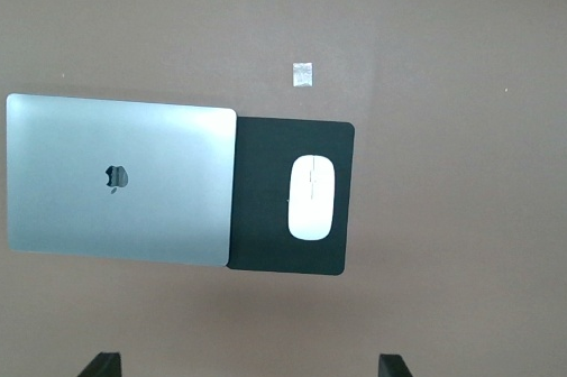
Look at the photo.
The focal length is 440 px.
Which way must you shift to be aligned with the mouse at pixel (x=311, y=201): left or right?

right

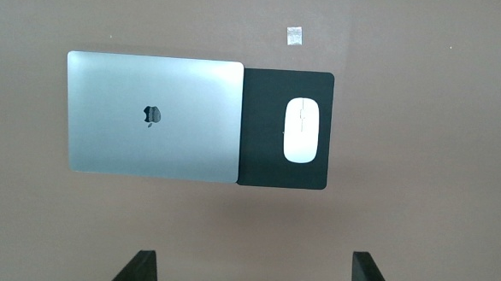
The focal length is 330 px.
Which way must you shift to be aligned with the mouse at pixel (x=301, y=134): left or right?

right

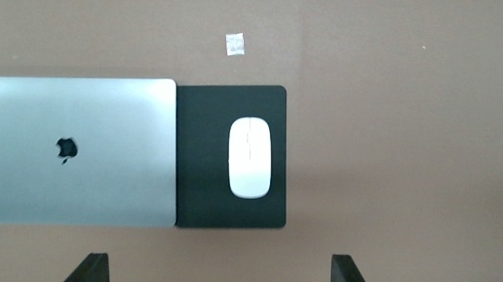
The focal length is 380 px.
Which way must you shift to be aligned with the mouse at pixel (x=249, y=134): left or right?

right

